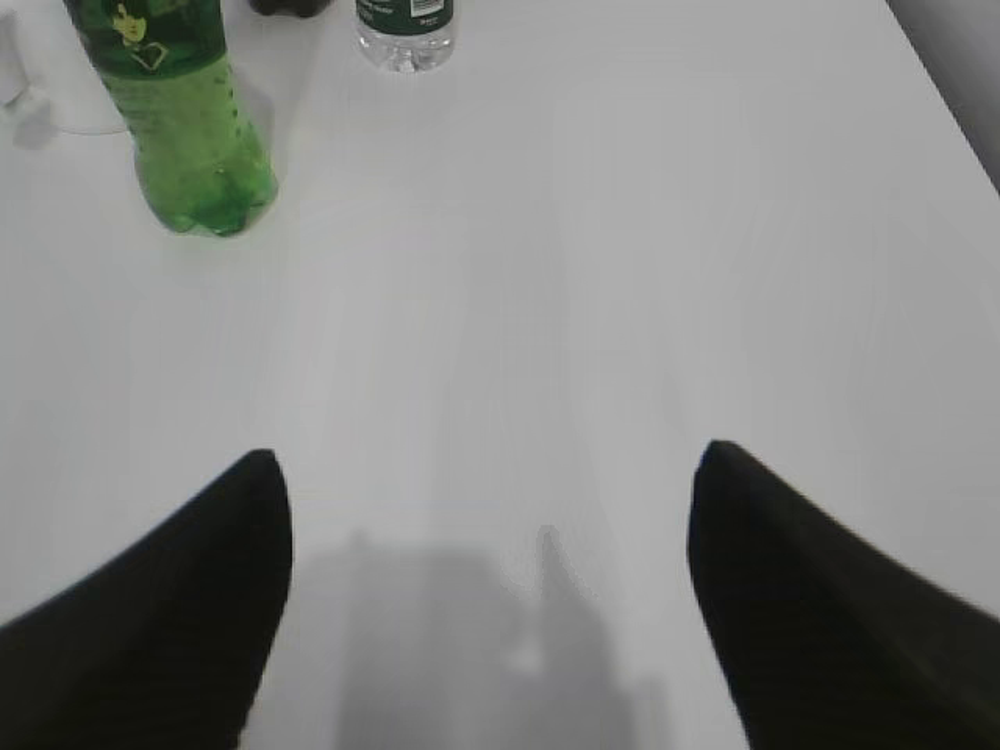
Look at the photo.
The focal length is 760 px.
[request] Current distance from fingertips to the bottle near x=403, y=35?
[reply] roughly 0.347 m
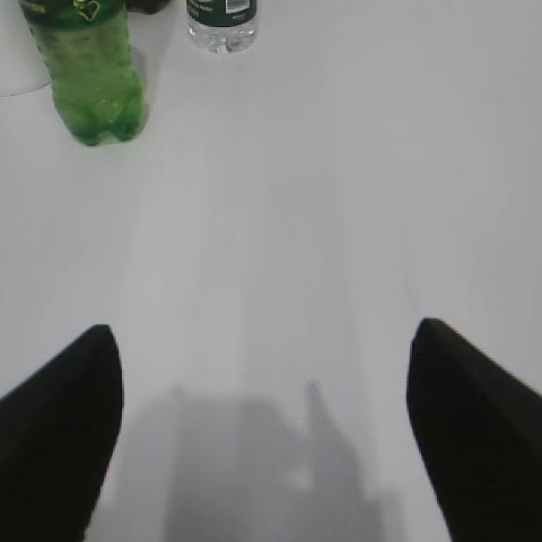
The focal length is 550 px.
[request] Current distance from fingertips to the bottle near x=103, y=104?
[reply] roughly 0.270 m
